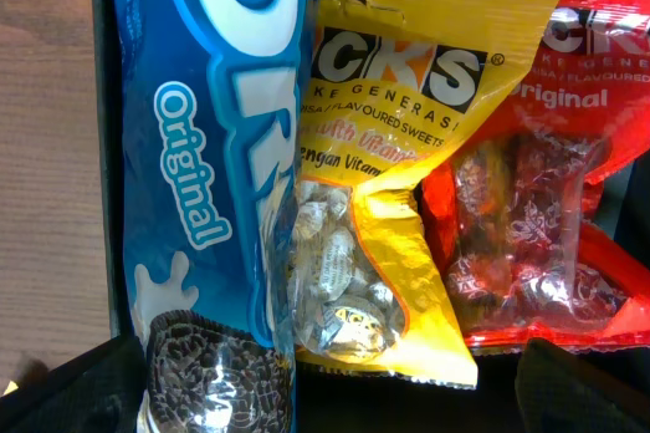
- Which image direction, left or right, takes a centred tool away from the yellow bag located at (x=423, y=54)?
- left
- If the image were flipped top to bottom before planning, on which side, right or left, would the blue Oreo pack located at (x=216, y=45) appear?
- left
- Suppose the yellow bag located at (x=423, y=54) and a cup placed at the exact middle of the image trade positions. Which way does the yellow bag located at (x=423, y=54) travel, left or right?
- left
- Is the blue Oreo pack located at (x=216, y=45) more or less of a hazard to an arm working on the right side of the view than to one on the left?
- less
